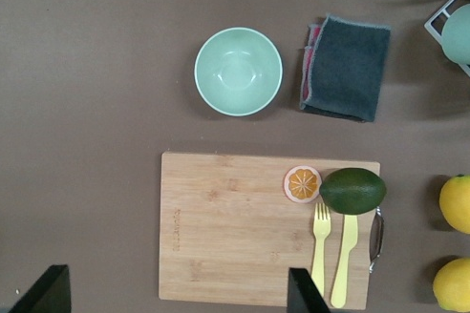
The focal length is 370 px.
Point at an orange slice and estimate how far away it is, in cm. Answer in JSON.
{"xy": [303, 180], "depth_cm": 55.6}
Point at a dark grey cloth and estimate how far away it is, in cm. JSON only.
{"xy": [343, 73], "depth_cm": 53.5}
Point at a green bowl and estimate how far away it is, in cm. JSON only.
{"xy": [239, 68], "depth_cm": 54.7}
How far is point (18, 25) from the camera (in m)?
0.566
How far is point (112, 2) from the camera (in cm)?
55.7
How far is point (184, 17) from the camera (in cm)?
55.5
